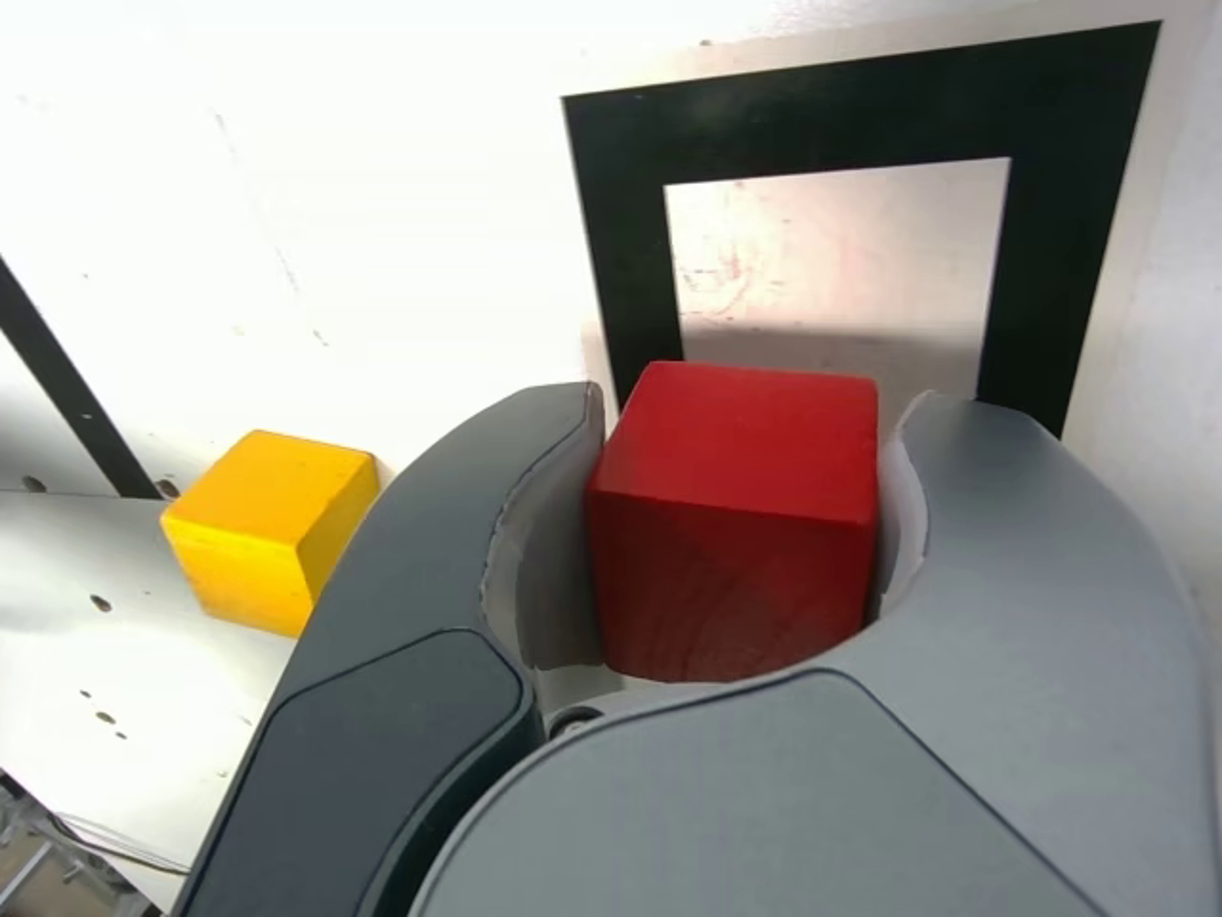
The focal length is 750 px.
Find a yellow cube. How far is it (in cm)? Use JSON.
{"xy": [270, 526], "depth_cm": 19.1}
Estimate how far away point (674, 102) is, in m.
0.14
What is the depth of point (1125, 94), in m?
0.12
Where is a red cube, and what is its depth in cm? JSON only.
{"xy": [736, 512], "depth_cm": 9.9}
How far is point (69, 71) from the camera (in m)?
0.17
